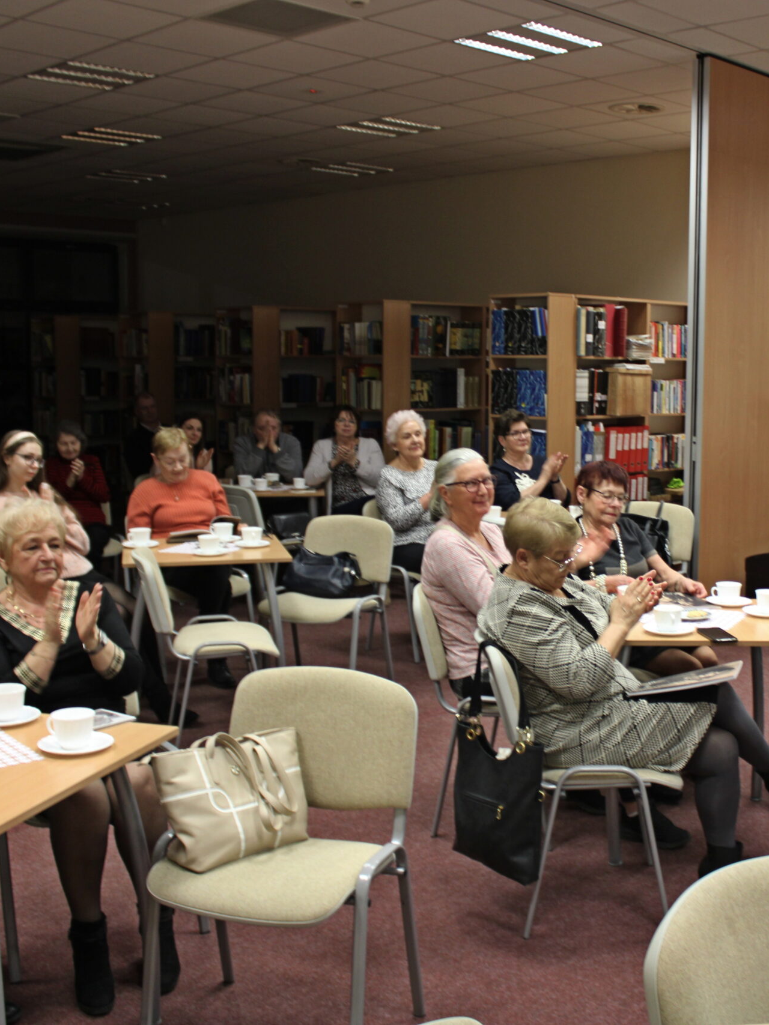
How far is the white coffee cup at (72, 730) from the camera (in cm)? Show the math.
Endpoints: (49, 726), (93, 726)
Physical size ≈ 10.4 cm
Size in the image = 93 - 49 = 44 px
Focal length ≈ 1140 px
Depth = focal length × physical size / size in the image = 1140 × 10.4 / 44 = 269.5 cm
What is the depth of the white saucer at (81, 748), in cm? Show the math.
Endpoints: (37, 747), (113, 740)
Physical size ≈ 18.0 cm
Size in the image = √((113 - 37)² + (747 - 740)²) = 76 px
Depth = focal length × physical size / size in the image = 1140 × 18.0 / 76 = 270.0 cm
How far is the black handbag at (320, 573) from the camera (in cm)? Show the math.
Endpoints: (284, 570), (360, 577)
Physical size ≈ 38.2 cm
Size in the image = √((360 - 284)² + (577 - 570)²) = 76 px
Depth = focal length × physical size / size in the image = 1140 × 38.2 / 76 = 573.0 cm
